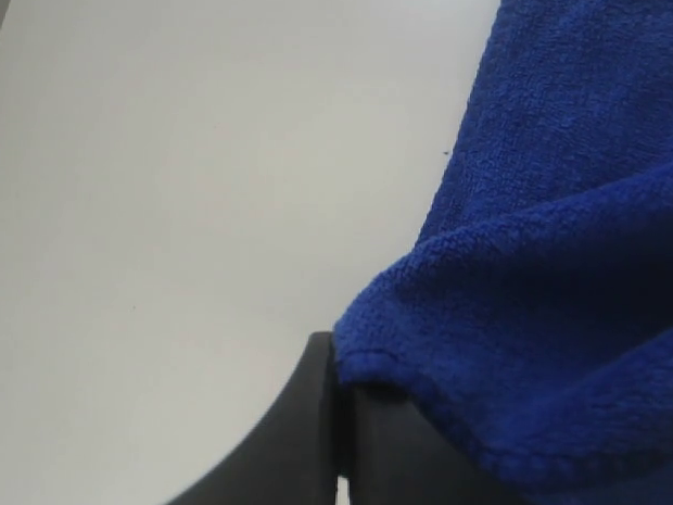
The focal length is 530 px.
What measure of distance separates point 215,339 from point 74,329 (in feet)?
0.300

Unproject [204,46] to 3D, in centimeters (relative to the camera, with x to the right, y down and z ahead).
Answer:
(-6.3, -9.9, 25.3)

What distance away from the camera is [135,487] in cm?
23.0

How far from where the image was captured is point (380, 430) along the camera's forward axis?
0.261 feet

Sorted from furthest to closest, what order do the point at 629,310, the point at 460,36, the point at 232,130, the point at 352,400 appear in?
the point at 232,130 > the point at 460,36 > the point at 629,310 > the point at 352,400

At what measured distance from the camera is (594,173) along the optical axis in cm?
15.1

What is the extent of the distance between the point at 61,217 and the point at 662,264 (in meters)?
0.275

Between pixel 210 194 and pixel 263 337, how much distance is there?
70 millimetres

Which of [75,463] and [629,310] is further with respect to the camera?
[75,463]

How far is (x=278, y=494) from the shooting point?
6.4 cm

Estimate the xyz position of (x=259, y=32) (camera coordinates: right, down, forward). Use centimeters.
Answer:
(-3.4, -9.8, 23.5)

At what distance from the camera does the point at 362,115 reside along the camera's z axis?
0.662 ft

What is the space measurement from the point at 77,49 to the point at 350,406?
298 millimetres

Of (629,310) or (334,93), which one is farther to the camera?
(334,93)

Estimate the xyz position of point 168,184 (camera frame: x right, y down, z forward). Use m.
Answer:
(-0.079, -0.032, 0.250)

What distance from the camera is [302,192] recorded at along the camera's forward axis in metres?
0.210

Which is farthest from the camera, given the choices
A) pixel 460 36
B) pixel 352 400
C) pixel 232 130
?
pixel 232 130

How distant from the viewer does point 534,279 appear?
0.139 m

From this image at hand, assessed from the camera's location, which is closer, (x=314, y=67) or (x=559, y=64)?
(x=559, y=64)

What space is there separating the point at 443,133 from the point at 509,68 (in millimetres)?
29

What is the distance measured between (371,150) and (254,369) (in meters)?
0.095

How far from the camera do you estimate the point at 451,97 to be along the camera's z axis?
0.184 metres

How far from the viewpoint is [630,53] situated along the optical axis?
0.156 meters
